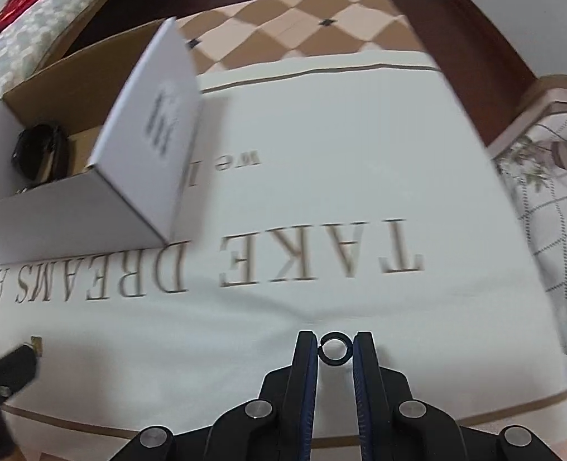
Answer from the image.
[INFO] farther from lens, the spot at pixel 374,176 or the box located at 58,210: the spot at pixel 374,176
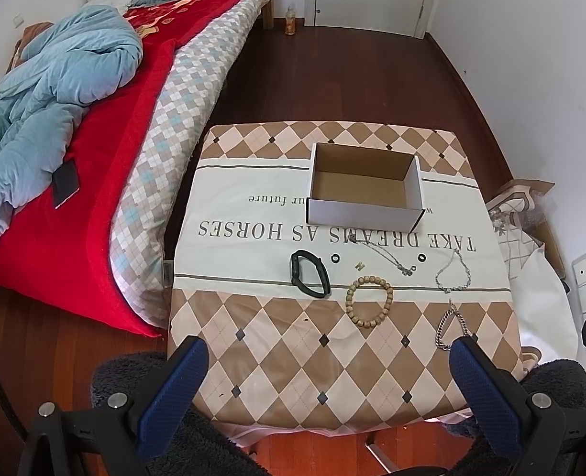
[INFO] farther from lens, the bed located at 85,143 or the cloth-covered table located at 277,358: the bed
